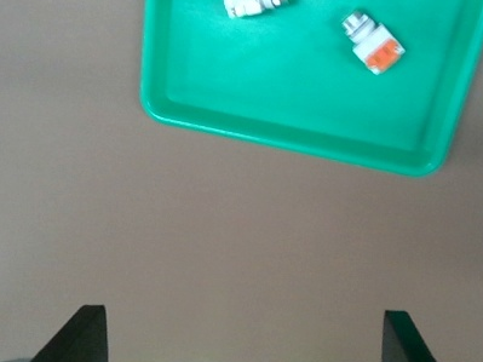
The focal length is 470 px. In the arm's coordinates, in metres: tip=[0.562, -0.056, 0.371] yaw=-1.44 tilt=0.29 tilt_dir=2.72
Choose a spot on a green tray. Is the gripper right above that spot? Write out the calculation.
Green tray: pixel (277, 79)
Spot straight below the gripper: (318, 104)
Gap right in the picture ≈ -0.045 m
Gap up in the picture ≈ 0.028 m
Picture right, in the arm's axes = (cos(yaw), sin(yaw)) = (cos(-1.44), sin(-1.44)) = (0.130, -0.991)
Picture up, in the arm's axes = (-sin(yaw), cos(yaw)) = (0.991, 0.130)
Move = gap right × picture right + gap up × picture up = -0.045 × (0.130, -0.991) + 0.028 × (0.991, 0.130) = (0.022, 0.048) m
New position = tip + move = (0.562, -0.056) + (0.022, 0.048) = (0.584, -0.008) m
Length of the move = √(0.022² + 0.048²) = 0.053 m
Lined up (within 0.02 m)? 0.053 ≥ 0.02, so no
